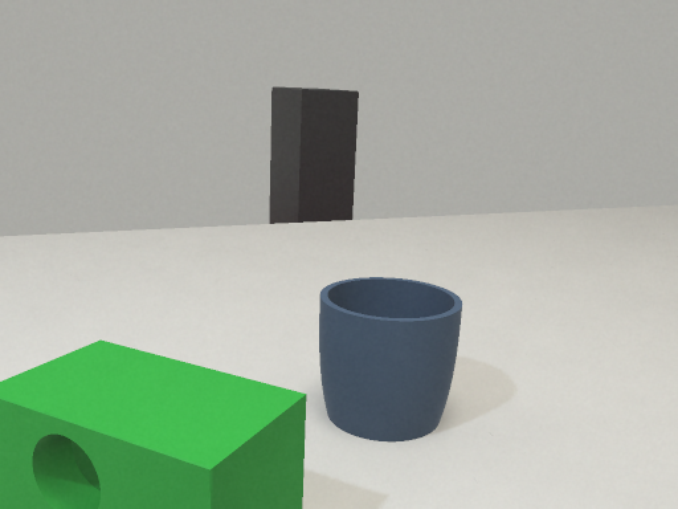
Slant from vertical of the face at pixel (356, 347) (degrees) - 1 degree
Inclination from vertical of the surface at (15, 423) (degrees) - 0 degrees
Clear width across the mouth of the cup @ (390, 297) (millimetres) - 64 millimeters
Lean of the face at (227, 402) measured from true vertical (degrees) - 90 degrees
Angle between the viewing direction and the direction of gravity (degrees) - 76 degrees
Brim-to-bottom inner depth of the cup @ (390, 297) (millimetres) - 61 millimeters
